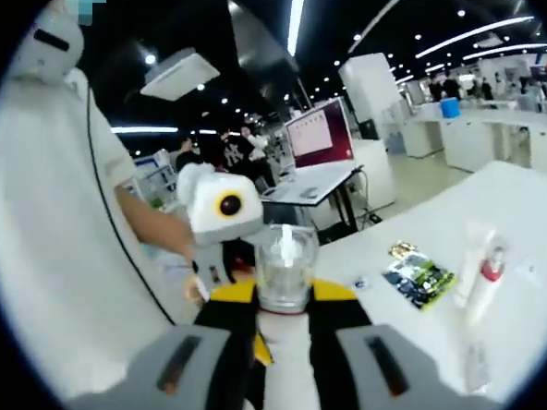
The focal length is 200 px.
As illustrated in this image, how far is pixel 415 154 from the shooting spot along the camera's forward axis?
300.8 centimetres

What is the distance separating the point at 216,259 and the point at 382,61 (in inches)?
221.18

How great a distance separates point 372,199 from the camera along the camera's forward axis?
2.050 metres

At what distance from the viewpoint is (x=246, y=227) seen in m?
0.201

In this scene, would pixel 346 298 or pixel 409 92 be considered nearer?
pixel 346 298

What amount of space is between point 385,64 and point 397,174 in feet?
10.658

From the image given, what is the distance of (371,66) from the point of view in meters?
3.438

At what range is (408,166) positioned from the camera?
2860mm

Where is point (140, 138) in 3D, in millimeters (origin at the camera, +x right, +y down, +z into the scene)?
(-3641, -1737, 4149)

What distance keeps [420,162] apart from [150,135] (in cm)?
642.9

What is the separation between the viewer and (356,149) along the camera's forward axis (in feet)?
6.555

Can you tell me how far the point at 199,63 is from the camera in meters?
1.951

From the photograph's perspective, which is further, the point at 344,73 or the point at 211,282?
the point at 344,73

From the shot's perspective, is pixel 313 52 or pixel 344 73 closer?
pixel 313 52

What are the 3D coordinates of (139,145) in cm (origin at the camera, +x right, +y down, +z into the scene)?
(-369.9, -156.6, 417.8)

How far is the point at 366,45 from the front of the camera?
306.9 cm

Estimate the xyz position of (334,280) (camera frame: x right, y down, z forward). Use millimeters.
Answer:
(153, 193, 448)

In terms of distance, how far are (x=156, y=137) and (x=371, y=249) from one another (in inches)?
222.14

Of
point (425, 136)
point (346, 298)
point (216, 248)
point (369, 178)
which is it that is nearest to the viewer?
point (346, 298)

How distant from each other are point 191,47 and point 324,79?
4.293 m

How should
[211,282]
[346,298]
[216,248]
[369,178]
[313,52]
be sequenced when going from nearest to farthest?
[346,298]
[211,282]
[216,248]
[369,178]
[313,52]

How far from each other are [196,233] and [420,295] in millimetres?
412

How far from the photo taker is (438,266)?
0.303 m
